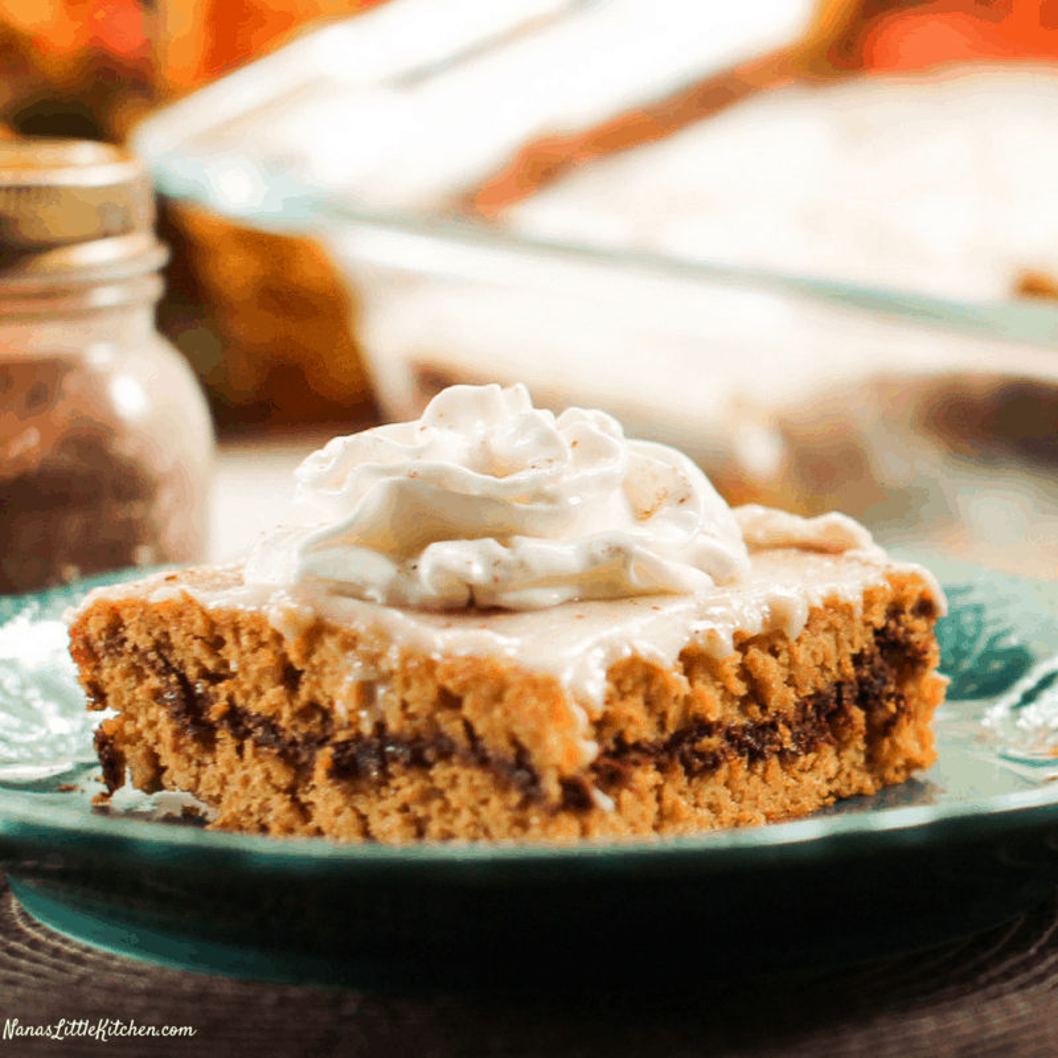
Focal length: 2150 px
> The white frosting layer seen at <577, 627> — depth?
approximately 226 mm
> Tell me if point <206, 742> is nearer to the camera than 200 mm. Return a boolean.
false
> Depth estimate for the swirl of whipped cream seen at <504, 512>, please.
approximately 236 mm
